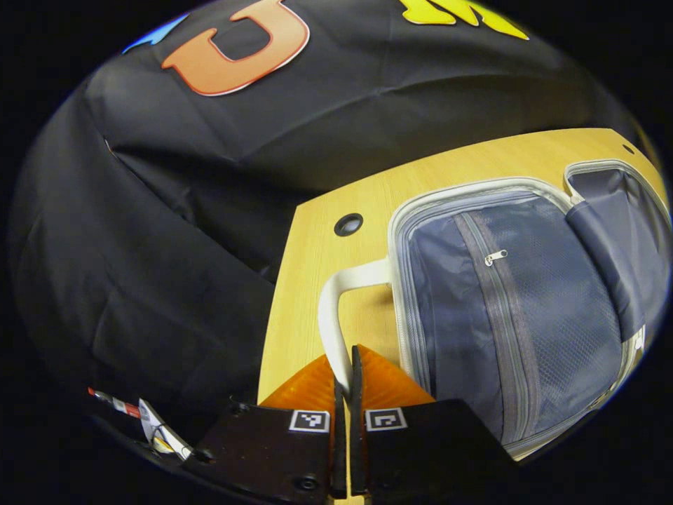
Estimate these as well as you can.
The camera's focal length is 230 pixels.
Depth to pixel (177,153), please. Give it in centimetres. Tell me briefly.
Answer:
Pixel (177,153) lies at roughly 34 cm from the camera.
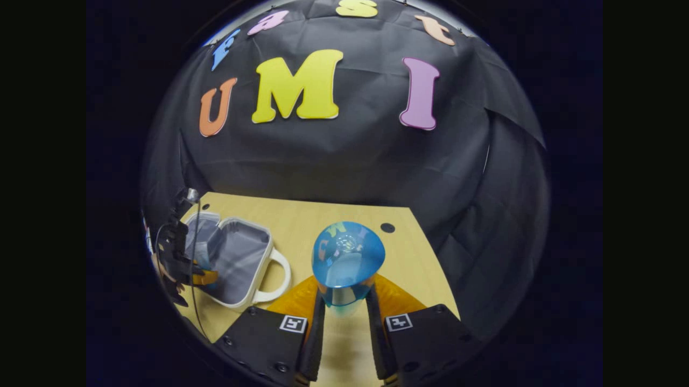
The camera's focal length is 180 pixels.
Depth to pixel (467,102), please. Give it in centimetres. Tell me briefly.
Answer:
Pixel (467,102) lies at roughly 50 cm from the camera.
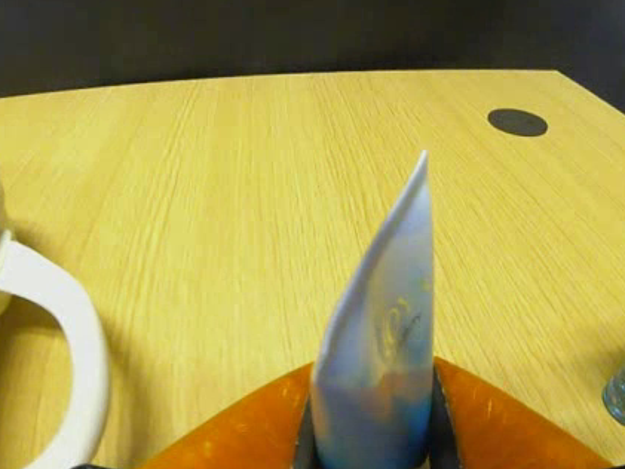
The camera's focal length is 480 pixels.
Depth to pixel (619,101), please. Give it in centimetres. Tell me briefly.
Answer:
Pixel (619,101) lies at roughly 51 cm from the camera.
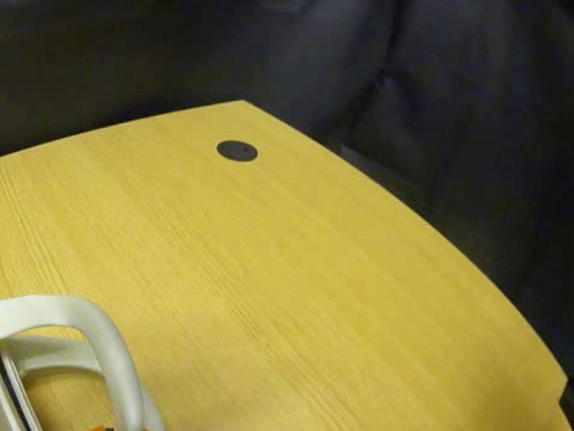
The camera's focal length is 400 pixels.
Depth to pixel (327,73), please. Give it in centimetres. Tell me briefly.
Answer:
Pixel (327,73) lies at roughly 57 cm from the camera.
